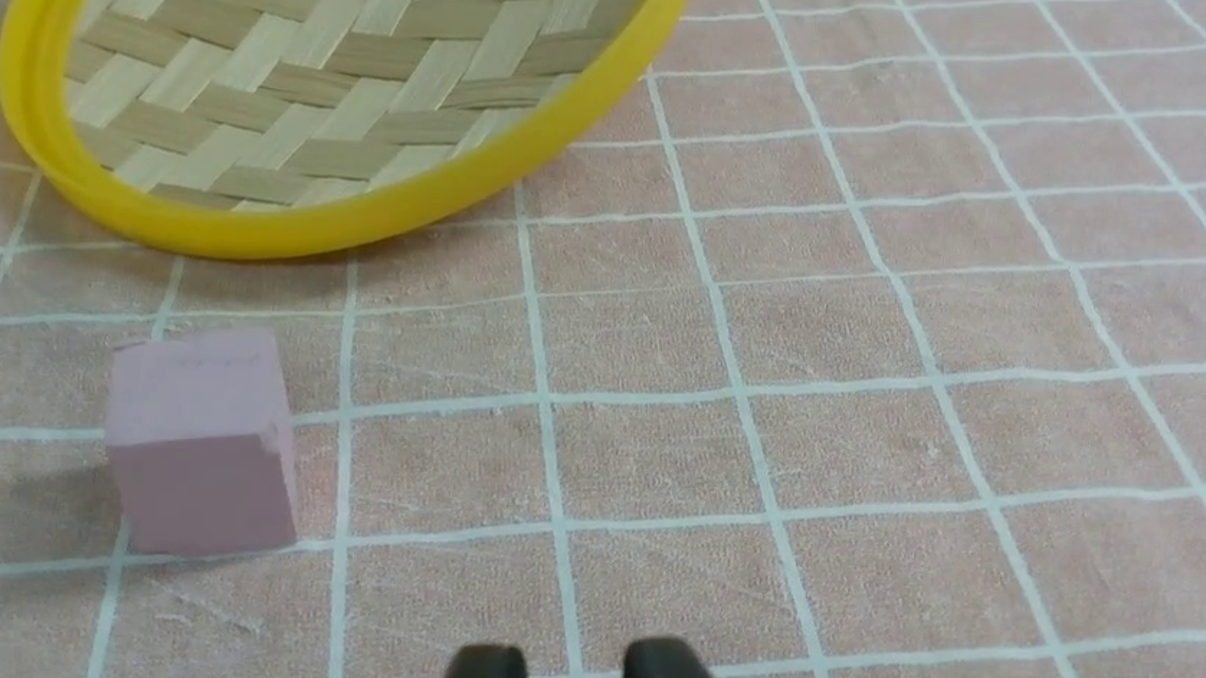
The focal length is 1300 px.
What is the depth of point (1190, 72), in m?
0.42
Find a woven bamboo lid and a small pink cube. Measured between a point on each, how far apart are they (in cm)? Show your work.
Woven bamboo lid: pixel (346, 10), depth ≈ 42.5 cm
Small pink cube: pixel (197, 410), depth ≈ 26.5 cm
Difference across the image ≈ 13.0 cm
Depth difference = 42.5 - 26.5 = 16.0 cm
Straight-line distance = √(difference across the image² + depth difference²) = √(13.0² + 16.0²) = 20.6 cm
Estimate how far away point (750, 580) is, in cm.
27.2
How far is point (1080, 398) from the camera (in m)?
0.31
